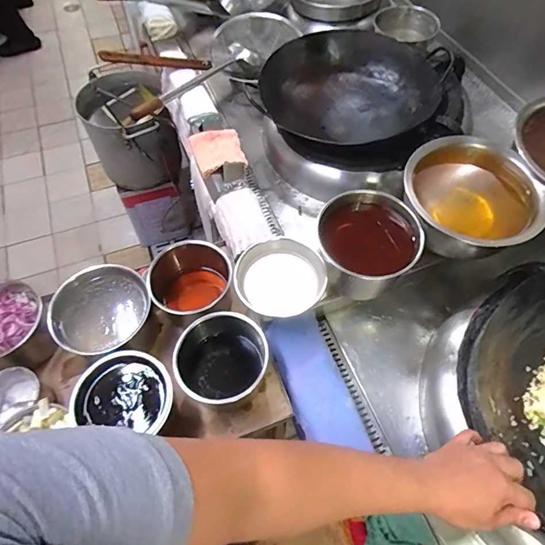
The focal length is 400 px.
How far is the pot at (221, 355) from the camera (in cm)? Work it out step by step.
Opposite edges: (221, 311), (221, 410)
Real span ~ 17.9 cm
Apparent span = 410 - 311 = 99 px
Distance from the camera = focal length * real span / apparent span = 400 * 17.9 / 99 = 72.3 cm
